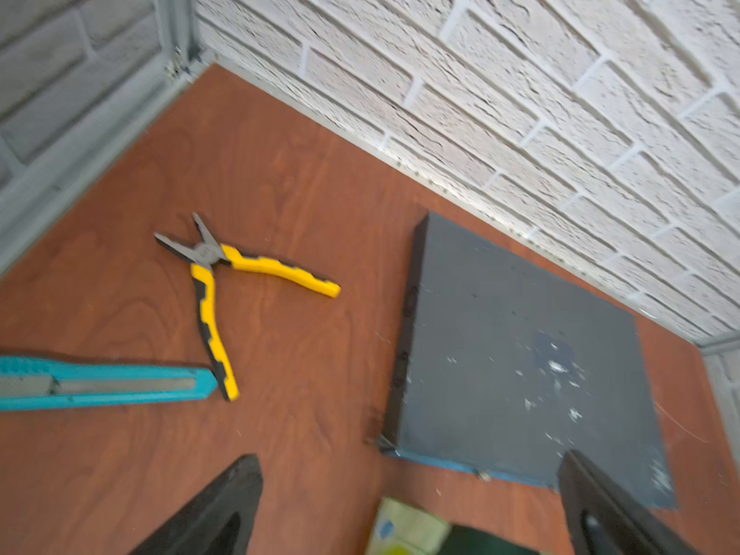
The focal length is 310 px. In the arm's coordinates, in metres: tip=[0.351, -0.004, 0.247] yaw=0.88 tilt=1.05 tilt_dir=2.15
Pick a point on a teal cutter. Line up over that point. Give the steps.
Teal cutter: at (69, 384)
Spot straight below the gripper: (294, 468)
Gap right in the image ≈ -0.171 m
Gap up in the image ≈ 0.052 m
Image right, in the arm's axes = (cos(yaw), sin(yaw)) = (cos(0.88), sin(0.88)) = (0.637, 0.771)
Image up, in the arm's axes = (-sin(yaw), cos(yaw)) = (-0.771, 0.637)
Move = gap right · image right + gap up · image up = -0.171 · (0.637, 0.771) + 0.052 · (-0.771, 0.637) = (-0.149, -0.099) m
Target = tip + move = (0.351, -0.004) + (-0.149, -0.099) = (0.202, -0.103) m
Distance to move = √((-0.149)² + (-0.099)²) = 0.179 m
Lined up before moving (within 0.02 m)? 0.179 ≥ 0.02, so no
